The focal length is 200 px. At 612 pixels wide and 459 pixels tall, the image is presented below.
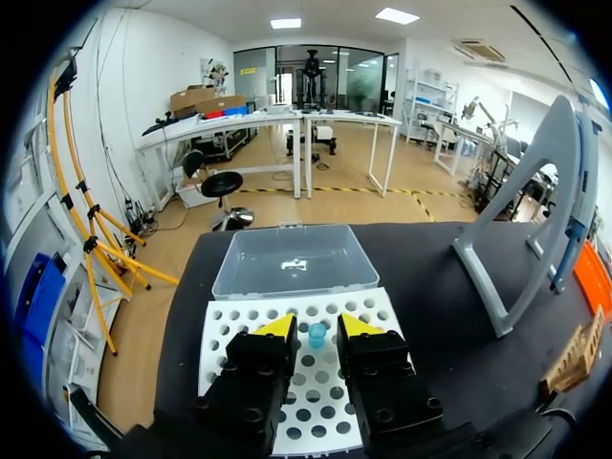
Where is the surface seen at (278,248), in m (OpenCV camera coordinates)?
(-0.044, 0.010, 0.235)

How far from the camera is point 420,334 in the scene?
17.3 cm

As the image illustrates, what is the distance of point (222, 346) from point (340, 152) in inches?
119.20

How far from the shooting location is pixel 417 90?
10.018 ft

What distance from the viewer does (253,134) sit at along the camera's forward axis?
342.9 cm

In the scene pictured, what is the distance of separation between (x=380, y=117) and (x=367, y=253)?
164.1 centimetres

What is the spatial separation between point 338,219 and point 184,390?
4.978 feet

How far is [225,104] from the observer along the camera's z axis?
2.007 m

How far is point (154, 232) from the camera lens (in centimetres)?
142.5

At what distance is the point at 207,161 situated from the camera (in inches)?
98.83

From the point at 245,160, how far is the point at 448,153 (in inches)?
153.17

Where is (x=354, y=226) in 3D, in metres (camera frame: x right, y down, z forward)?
(0.056, -0.020, 0.295)

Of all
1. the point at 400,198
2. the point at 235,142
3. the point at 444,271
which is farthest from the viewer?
the point at 235,142

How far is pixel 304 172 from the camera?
7.165 ft

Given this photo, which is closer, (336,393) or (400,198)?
(336,393)

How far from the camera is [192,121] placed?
1207 millimetres

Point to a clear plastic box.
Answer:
(292,259)

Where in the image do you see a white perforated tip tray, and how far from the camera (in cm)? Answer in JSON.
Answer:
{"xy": [309, 404], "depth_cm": 8.2}

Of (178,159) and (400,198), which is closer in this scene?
(400,198)
